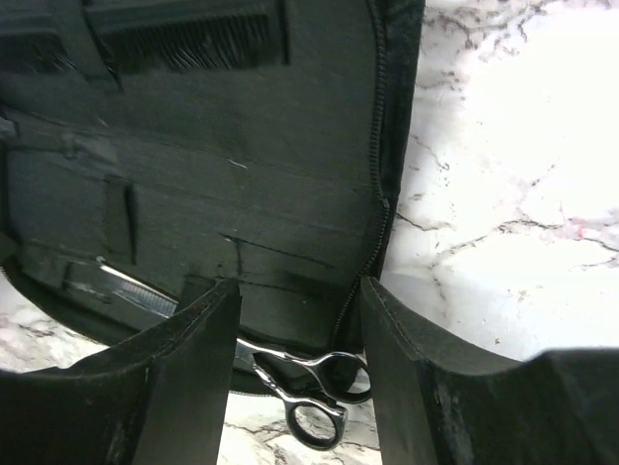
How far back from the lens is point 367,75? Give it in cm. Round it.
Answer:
14
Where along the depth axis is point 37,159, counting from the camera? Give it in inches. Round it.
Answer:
8
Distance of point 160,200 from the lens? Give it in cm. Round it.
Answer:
18
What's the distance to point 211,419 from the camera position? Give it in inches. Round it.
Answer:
4
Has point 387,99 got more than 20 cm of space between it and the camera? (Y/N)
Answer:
N
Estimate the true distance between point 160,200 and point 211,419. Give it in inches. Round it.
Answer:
4
